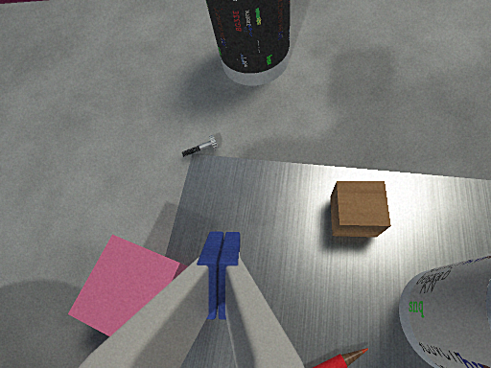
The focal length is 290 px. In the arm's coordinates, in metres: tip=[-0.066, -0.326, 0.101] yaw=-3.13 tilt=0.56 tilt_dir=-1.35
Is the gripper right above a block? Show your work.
Block: at (122, 285)
Going straight down, the gripper lands at: (240, 267)
Error right in the image ~ -0.057 m
Error up in the image ~ -0.014 m
Image right, in the arm's axes = (cos(yaw), sin(yaw)) = (cos(-3.13), sin(-3.13)) = (-1.000, -0.012)
Image up, in the arm's axes = (-sin(yaw), cos(yaw)) = (0.012, -1.000)
Move = error right * image right + error up * image up = -0.057 * (-1.000, -0.012) + (-0.014) * (0.012, -1.000) = (0.057, 0.015) m
Target = tip + move = (-0.066, -0.326) + (0.057, 0.015) = (-0.009, -0.311) m
Length of the move = sqrt(0.057**2 + 0.015**2) = 0.059 m
Lined up (within 0.02 m)? 0.059 >= 0.02, so no
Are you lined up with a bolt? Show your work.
Bolt: at (201, 147)
Going straight down, the gripper lands at: (240, 267)
Error right in the image ~ -0.032 m
Error up in the image ~ 0.092 m
Image right, in the arm's axes = (cos(yaw), sin(yaw)) = (cos(-3.13), sin(-3.13)) = (-1.000, -0.012)
Image up, in the arm's axes = (-sin(yaw), cos(yaw)) = (0.012, -1.000)
Move = error right * image right + error up * image up = -0.032 * (-1.000, -0.012) + 0.092 * (0.012, -1.000) = (0.033, -0.092) m
Target = tip + move = (-0.066, -0.326) + (0.033, -0.092) = (-0.033, -0.418) m
Length of the move = sqrt(0.033**2 + (-0.092)**2) = 0.098 m
Lined up (within 0.02 m)? 0.098 >= 0.02, so no
